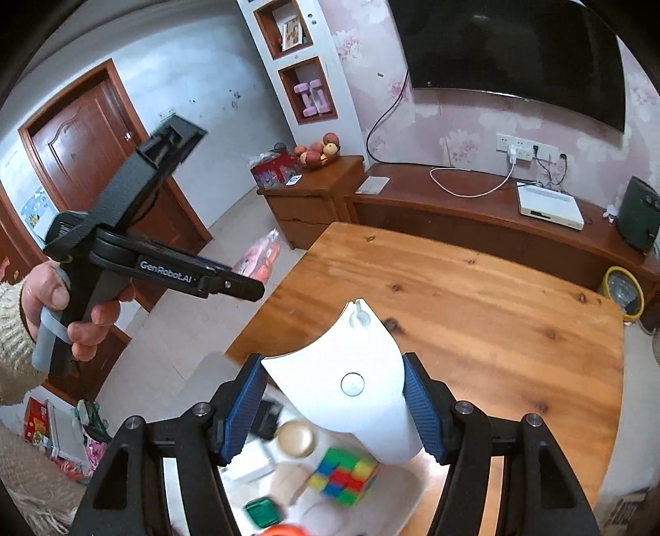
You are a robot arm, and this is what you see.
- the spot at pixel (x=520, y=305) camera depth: 12.5 in.
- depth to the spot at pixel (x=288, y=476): 9.5 in.
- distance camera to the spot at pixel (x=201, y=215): 81.7 in.
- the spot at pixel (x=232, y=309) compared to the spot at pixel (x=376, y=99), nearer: The spot at pixel (x=376, y=99).
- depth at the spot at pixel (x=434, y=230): 42.9 in.
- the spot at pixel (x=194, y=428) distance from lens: 2.5 in.
